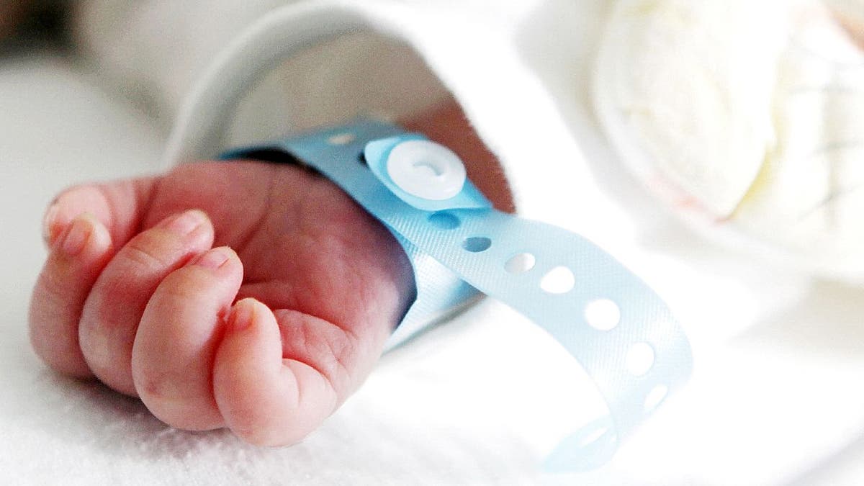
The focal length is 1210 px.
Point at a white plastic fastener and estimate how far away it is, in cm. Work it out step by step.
Location: (426, 170)
Edges: (387, 158), (464, 183)
Span in pixels = sqrt((464 - 387)^2 + (183 - 158)^2) = 81 px
Physical span: about 1.3 cm
Distance from the camera = focal length * physical span / span in pixels = 1210 * 1.3 / 81 = 19.4 cm
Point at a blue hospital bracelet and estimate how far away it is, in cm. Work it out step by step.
Location: (510, 271)
Edges: (327, 129), (665, 392)
Span in pixels = sqrt((665 - 327)^2 + (392 - 129)^2) = 428 px
Physical span: about 6.8 cm
Distance from the camera = focal length * physical span / span in pixels = 1210 * 6.8 / 428 = 19.2 cm
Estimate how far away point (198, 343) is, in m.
0.161
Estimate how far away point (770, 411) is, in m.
0.214
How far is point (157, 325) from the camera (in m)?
0.161
